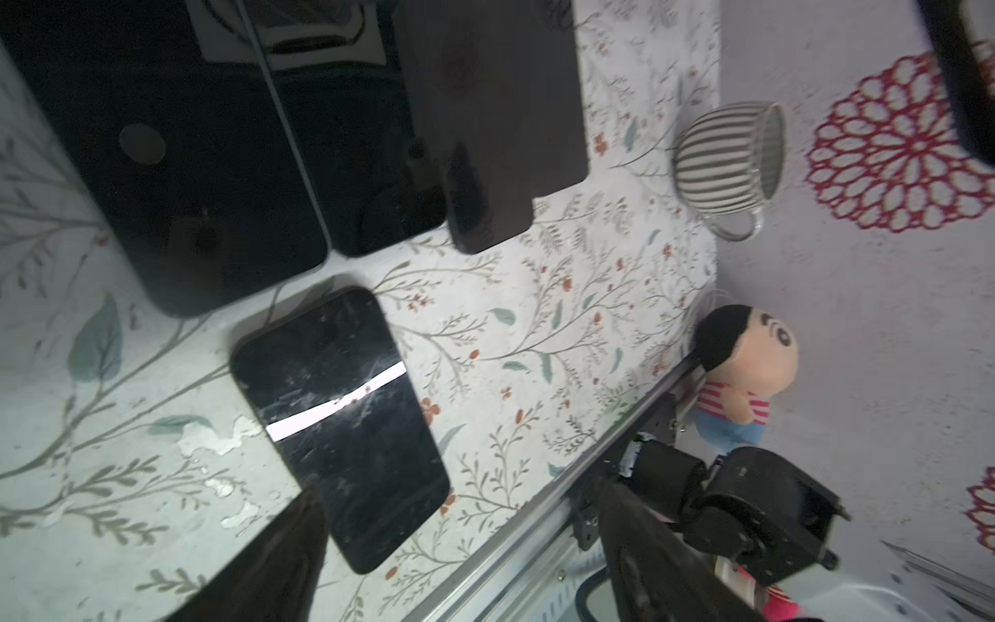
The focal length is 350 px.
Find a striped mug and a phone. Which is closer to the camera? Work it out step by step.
Striped mug: at (730, 150), depth ≈ 32.6 cm
Phone: at (319, 372), depth ≈ 17.2 cm
Depths: 17.2 < 32.6
Closer: phone
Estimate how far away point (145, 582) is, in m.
0.146
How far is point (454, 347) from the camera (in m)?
0.229
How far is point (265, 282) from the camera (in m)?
0.155
